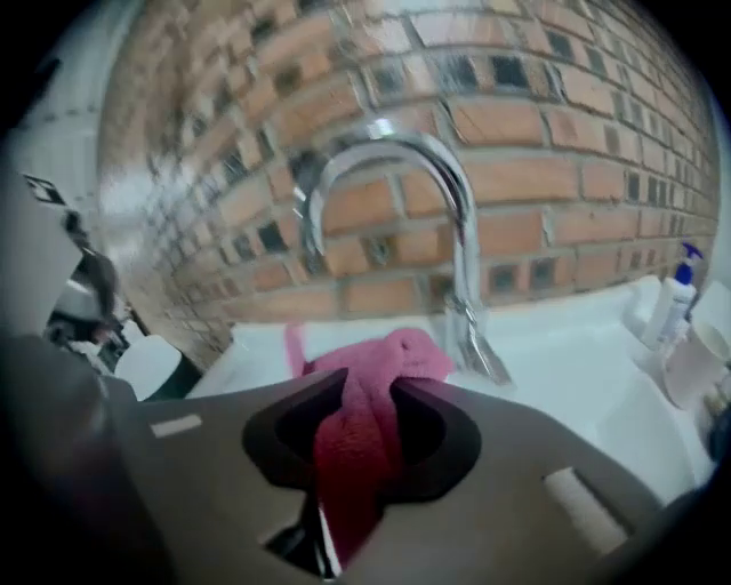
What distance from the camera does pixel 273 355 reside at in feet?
0.984

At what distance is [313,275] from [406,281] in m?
0.141

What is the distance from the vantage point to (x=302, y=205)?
120 mm

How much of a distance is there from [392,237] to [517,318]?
0.727 ft

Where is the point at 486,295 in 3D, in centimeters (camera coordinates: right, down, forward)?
(17.0, 1.0, 21.6)

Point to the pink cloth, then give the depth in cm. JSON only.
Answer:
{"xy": [394, 357], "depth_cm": 9.0}

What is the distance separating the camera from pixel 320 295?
0.922 ft

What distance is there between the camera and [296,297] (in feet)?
0.975

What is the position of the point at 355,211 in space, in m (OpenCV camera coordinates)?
(-0.012, -0.093, 0.200)

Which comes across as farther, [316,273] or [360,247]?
[316,273]

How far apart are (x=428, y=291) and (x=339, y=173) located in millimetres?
187

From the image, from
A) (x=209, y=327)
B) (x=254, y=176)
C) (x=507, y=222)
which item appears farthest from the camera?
(x=209, y=327)

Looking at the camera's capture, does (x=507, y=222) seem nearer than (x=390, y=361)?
No

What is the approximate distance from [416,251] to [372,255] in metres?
0.056

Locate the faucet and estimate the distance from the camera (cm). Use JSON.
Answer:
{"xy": [465, 234], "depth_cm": 12.3}

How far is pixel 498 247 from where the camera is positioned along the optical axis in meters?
0.181

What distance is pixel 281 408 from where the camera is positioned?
0.054 meters

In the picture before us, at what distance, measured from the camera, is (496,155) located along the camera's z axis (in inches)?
5.17

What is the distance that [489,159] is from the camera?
136 millimetres
